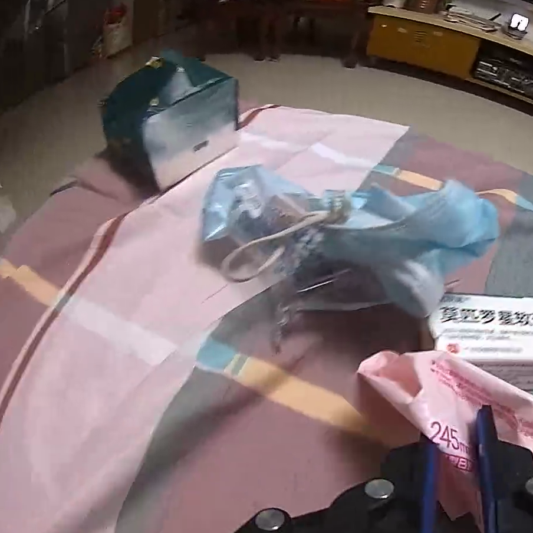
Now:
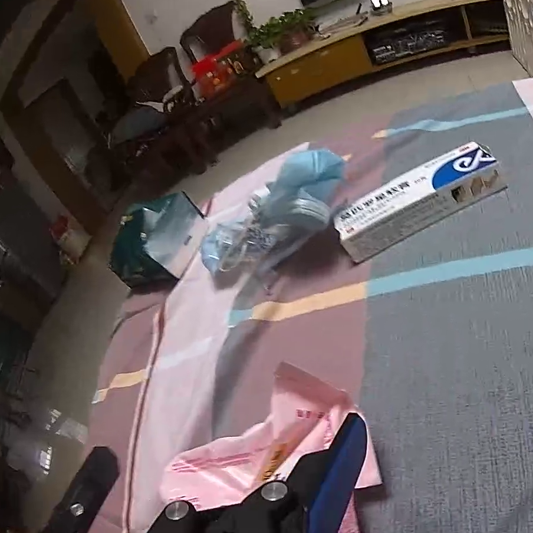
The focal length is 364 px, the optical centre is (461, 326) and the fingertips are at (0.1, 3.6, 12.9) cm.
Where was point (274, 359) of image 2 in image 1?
[243, 468]
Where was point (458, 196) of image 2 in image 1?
out of view
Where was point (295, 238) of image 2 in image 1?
[362, 296]
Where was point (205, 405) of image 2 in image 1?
[121, 481]
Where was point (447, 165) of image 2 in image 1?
out of view
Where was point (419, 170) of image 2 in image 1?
out of view
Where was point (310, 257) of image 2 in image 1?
[360, 326]
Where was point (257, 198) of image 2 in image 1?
[346, 206]
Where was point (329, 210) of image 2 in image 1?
[440, 296]
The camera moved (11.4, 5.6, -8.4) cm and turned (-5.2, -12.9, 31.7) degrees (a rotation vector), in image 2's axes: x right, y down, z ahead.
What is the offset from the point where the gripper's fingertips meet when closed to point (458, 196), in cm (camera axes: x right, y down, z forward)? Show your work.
Match in image 1: out of view, so can't triangulate
Depth by eye ≈ 26.3 cm
Right of the camera ≈ -0.2 cm
Down from the camera ≈ -9.8 cm
Offset = (right, down, depth) − fingertips = (-0.2, -9.8, 26.3) − (0.1, 3.6, 12.9) = (-0.3, -13.4, 13.4) cm
Would the fingertips close on that exact spot? no
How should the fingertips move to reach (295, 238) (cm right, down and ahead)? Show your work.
Match in image 1: (362, 296)
Lens distortion: too large to triangulate
Depth by eye ≈ 24.9 cm
Right of the camera ≈ -12.6 cm
Down from the camera ≈ -6.6 cm
Offset = (right, down, depth) − fingertips = (-12.6, -6.6, 24.9) − (0.1, 3.6, 12.9) = (-12.7, -10.2, 12.0) cm
Would the fingertips close on that exact spot? no
